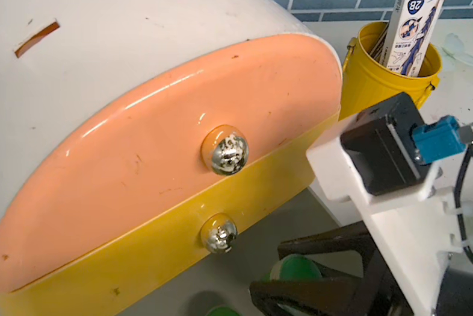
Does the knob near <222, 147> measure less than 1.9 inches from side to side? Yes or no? yes
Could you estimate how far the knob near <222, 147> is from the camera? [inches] About 7.7 inches from the camera.
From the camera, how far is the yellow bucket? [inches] 17.7 inches or so.
